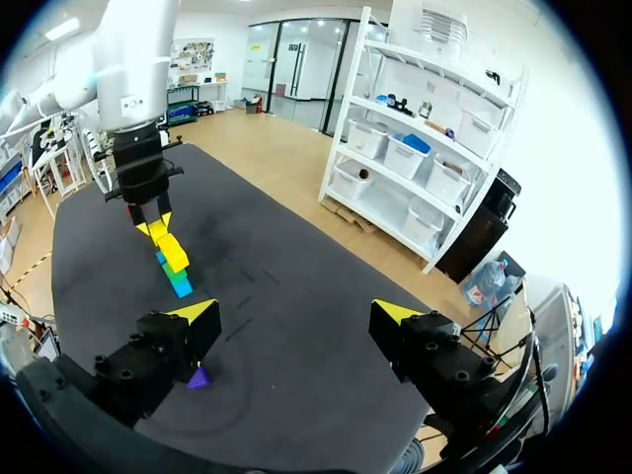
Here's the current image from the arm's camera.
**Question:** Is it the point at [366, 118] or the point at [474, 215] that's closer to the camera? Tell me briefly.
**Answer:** The point at [474, 215] is in front.

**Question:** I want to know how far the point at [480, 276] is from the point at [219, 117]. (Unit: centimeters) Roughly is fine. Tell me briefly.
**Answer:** Best guess: 449 centimetres.

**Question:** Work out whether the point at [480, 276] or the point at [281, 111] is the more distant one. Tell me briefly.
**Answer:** the point at [281, 111]

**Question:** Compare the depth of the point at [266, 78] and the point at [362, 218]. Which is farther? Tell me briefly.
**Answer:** My answer is the point at [266, 78].

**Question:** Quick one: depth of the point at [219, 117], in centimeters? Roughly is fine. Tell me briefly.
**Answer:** Maybe 334 centimetres.

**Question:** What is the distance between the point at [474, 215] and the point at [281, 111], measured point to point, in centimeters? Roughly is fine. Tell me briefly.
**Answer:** Roughly 374 centimetres.

